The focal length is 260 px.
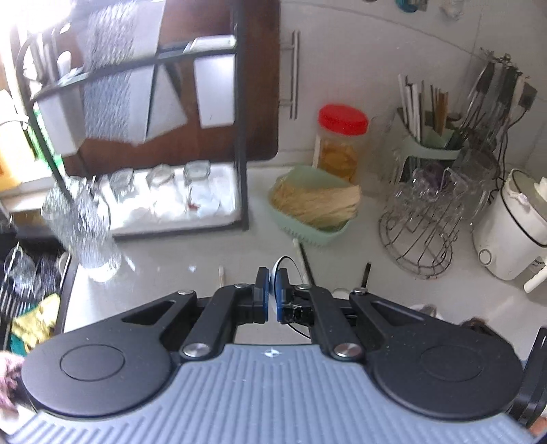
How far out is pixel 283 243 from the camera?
0.43 metres

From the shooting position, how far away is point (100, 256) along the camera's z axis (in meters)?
0.33

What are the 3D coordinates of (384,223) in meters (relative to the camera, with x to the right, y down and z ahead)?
(0.213, 0.016, 0.466)

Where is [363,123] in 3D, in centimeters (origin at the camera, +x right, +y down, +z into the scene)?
(15.6, -16.0, 41.0)

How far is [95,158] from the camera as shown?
1.187ft

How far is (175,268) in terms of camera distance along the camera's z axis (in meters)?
0.38

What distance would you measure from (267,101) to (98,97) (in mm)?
255

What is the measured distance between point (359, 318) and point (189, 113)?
313 millimetres

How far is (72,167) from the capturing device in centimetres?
34.6

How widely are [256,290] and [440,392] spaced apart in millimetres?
84

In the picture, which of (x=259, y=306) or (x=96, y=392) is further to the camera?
(x=259, y=306)

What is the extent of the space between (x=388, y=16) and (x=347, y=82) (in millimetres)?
166

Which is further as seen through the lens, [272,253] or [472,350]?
[272,253]

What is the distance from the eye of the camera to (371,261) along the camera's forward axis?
40.9cm

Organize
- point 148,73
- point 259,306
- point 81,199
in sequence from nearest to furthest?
point 259,306, point 148,73, point 81,199

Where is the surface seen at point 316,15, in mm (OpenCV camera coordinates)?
(71, -332, 329)

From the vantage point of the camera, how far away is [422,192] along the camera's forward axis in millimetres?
368

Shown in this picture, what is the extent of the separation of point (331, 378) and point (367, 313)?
35mm

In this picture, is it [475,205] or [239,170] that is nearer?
[239,170]

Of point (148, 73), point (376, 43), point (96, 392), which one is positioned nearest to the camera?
point (96, 392)

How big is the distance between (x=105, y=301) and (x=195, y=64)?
35.9 cm

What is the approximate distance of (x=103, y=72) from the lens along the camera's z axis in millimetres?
204

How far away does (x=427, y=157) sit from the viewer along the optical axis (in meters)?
0.44
